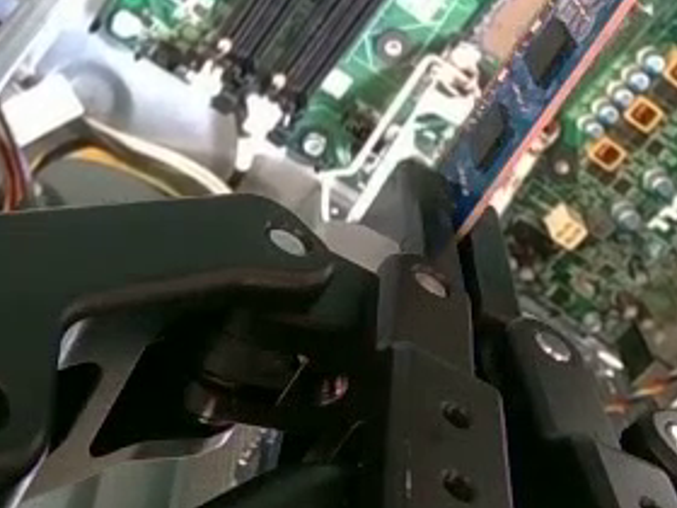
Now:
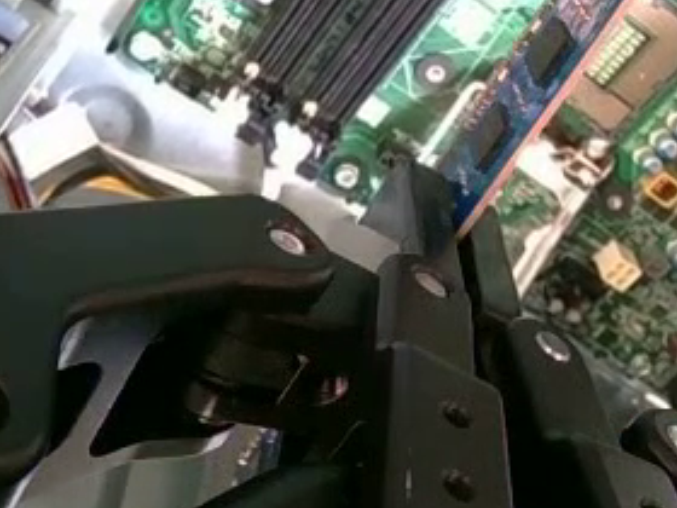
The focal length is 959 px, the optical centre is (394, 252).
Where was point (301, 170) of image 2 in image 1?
[270, 138]
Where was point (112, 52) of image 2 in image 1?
[95, 30]
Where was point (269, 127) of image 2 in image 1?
[241, 97]
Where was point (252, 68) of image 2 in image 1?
[225, 44]
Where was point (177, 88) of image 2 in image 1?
[156, 63]
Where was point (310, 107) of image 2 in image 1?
[279, 79]
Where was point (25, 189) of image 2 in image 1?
[17, 155]
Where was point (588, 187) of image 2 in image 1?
[537, 152]
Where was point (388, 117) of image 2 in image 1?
[350, 88]
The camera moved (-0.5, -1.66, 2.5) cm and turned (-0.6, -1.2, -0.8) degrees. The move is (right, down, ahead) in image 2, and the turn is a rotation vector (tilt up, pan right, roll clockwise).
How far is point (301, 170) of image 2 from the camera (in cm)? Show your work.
Match in image 1: (270, 138)
Lens distortion: small
With the camera's turn undone = (270, 138) rotated by (0.6, 1.2, 0.8) degrees = (292, 127)
Disparity in y = 127 - 170 = -43 px
Pixels from centre = 127 - 252 = -125 px
Depth = (focal length * move down - pixels from centre * move ahead) / disparity = (959 * (-1.66) - (-125) * 2.5) / (-43) = (-1591.94 - (-312.5)) / (-43) = -1279.44 / (-43) = 29.8 cm
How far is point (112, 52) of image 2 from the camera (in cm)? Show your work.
Match in image 1: (95, 30)
Lens distortion: small
With the camera's turn undone = (95, 30) rotated by (0.6, 1.2, 0.8) degrees = (119, 17)
Disparity in y = 17 - 52 = -35 px
Pixels from centre = 17 - 252 = -235 px
Depth = (focal length * move down - pixels from centre * move ahead) / disparity = (959 * (-1.66) - (-235) * 2.5) / (-35) = (-1591.94 - (-587.5)) / (-35) = -1004.44 / (-35) = 28.7 cm
